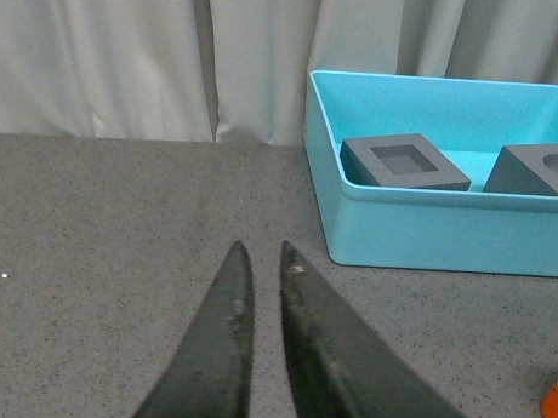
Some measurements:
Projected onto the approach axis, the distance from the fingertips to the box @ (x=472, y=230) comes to 26.3 cm.
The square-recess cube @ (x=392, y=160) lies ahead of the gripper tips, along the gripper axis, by 35.3 cm.
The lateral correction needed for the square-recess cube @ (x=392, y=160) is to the right.
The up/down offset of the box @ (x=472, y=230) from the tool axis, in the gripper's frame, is 19.4 cm down.
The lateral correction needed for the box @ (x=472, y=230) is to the right.
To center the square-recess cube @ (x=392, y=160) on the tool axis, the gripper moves 17.7 cm to the right and 17.3 cm down.
